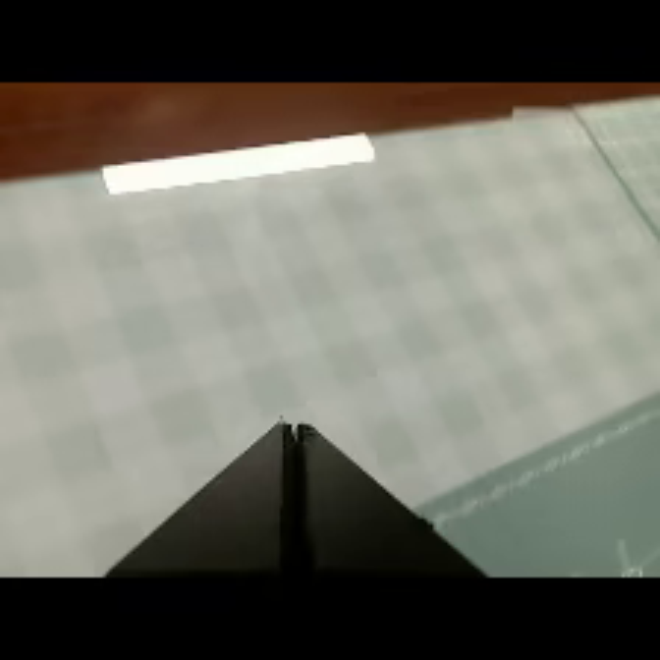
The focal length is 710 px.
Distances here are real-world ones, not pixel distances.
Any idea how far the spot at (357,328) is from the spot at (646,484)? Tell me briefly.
Just about 12.1 inches.

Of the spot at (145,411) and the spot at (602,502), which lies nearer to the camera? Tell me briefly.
The spot at (145,411), it seems.

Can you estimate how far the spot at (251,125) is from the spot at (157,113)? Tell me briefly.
Just about 3.3 inches.

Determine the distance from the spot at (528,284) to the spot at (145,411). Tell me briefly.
They're about 15.4 inches apart.

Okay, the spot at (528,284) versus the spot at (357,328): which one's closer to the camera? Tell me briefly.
The spot at (357,328) sits closer.

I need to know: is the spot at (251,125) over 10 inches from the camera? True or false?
true

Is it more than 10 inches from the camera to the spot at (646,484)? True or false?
true

